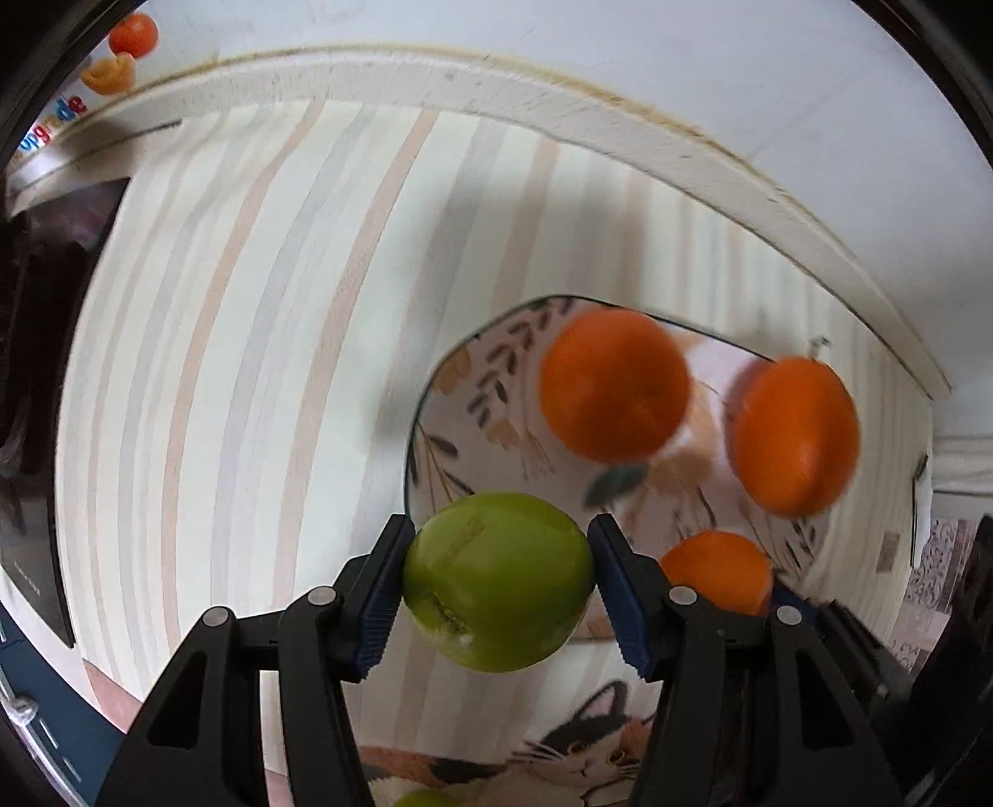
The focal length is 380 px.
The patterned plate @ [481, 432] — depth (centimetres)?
17 centimetres

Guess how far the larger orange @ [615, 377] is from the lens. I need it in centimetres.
13 centimetres

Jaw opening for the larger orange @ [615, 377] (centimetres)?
6 centimetres

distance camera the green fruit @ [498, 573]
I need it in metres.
0.09 metres

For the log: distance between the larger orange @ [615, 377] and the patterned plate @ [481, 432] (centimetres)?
7 centimetres

